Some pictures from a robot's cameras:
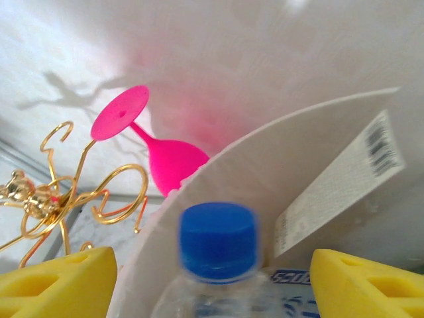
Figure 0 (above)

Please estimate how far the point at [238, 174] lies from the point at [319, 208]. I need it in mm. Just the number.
53
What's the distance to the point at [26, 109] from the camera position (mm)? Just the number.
434
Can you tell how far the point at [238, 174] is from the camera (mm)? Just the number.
173
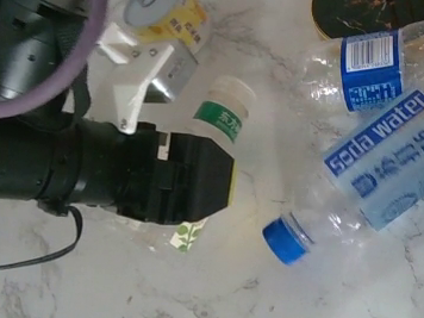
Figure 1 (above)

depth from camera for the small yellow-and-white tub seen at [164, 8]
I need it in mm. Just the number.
489
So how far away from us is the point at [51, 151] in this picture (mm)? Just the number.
275
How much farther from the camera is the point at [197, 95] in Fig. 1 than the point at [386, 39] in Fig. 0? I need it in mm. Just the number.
300
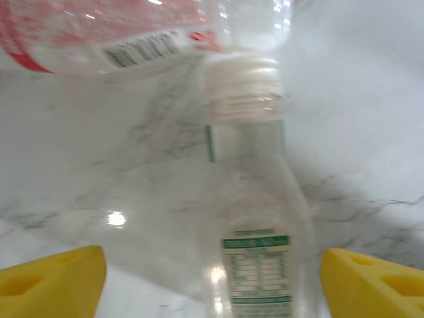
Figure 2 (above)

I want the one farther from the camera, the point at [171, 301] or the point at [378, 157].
point at [171, 301]
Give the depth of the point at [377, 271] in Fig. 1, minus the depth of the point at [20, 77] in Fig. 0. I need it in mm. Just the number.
-49
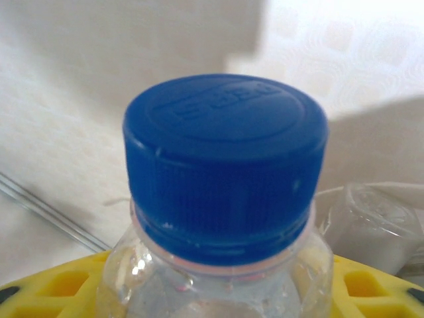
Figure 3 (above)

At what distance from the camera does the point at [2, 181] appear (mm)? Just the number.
673
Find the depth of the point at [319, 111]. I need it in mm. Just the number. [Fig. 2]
158
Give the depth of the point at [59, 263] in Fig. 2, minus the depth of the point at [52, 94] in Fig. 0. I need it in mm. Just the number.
-295
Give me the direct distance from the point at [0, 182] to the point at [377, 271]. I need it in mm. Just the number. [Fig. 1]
239
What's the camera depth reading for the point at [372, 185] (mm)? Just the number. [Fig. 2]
161
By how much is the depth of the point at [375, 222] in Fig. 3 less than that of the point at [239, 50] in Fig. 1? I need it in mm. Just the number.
299
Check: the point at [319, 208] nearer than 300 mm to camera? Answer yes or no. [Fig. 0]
Yes.
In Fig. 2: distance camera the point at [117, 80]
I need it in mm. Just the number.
168
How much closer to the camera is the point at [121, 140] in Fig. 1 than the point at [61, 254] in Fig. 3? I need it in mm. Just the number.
439
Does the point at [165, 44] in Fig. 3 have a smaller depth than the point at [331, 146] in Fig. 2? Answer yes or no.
No.
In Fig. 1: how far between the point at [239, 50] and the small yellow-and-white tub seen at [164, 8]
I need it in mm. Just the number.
86
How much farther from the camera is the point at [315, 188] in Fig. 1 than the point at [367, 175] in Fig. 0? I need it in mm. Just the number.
189
